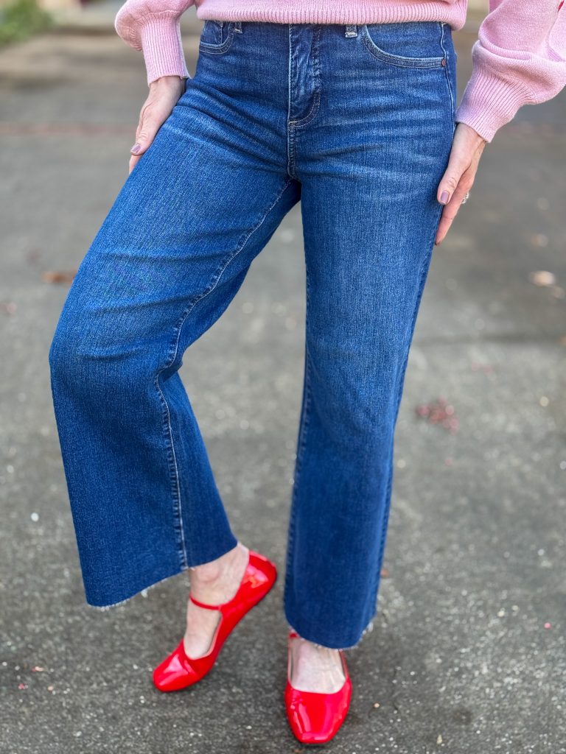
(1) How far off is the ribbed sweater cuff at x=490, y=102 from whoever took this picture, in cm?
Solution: around 163.0 cm
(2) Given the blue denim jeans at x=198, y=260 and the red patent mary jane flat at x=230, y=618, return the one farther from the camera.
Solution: the red patent mary jane flat
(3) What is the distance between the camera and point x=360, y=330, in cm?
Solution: around 162.5 cm
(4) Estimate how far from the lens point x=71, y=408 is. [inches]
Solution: around 64.5 in
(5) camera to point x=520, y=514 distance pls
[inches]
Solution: around 93.0 in
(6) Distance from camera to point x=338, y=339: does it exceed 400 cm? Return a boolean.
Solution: false
